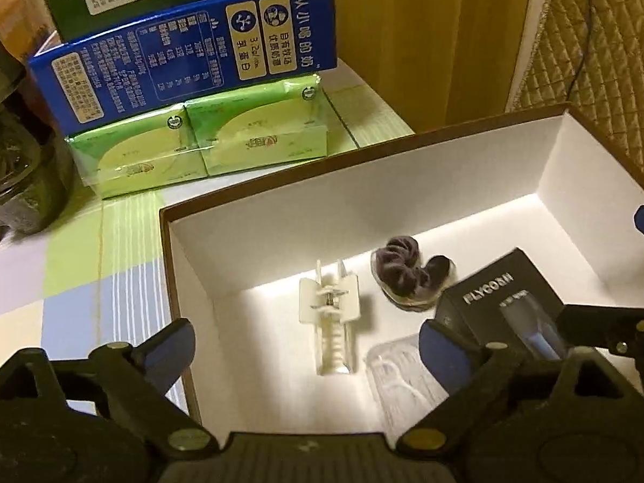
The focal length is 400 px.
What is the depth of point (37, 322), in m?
0.310
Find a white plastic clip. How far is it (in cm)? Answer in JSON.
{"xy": [329, 306], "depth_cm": 26.1}
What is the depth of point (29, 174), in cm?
32.3
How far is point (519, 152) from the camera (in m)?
0.299
